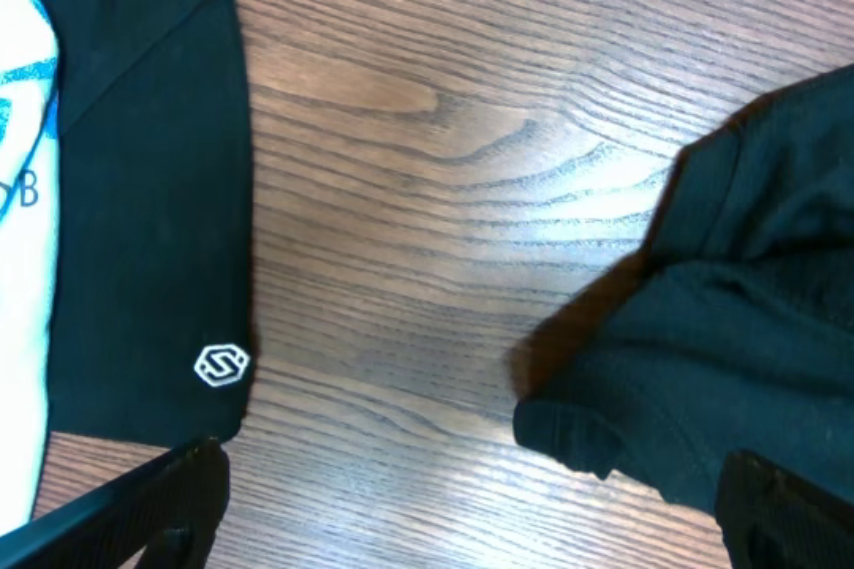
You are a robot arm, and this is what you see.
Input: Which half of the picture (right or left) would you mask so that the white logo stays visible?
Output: right
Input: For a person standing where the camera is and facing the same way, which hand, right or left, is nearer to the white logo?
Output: left
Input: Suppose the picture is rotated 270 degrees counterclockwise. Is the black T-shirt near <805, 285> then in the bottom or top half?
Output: bottom
